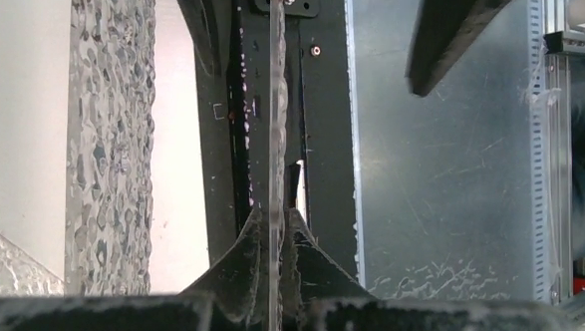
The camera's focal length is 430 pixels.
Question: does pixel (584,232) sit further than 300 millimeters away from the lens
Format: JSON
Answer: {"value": true}

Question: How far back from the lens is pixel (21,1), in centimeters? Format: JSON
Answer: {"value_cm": 28.0}

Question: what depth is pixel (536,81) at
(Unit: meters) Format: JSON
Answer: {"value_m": 0.631}

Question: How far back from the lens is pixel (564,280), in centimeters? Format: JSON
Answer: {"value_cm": 69.1}

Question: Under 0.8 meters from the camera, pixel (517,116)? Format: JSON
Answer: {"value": true}

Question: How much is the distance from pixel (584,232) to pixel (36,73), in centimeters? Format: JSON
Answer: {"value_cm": 91.5}

